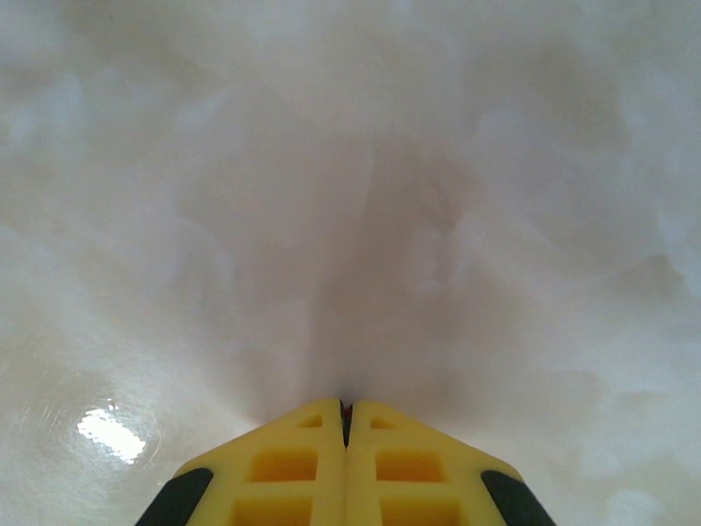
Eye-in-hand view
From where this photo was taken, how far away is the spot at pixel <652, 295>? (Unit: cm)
8.9cm
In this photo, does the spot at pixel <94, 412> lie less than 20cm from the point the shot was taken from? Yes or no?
yes
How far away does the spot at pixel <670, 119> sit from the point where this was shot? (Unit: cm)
8.3cm
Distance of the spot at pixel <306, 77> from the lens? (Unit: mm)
82mm
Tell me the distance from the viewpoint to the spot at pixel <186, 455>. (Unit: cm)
9.6cm
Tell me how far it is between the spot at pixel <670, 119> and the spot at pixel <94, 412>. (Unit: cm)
13.4cm
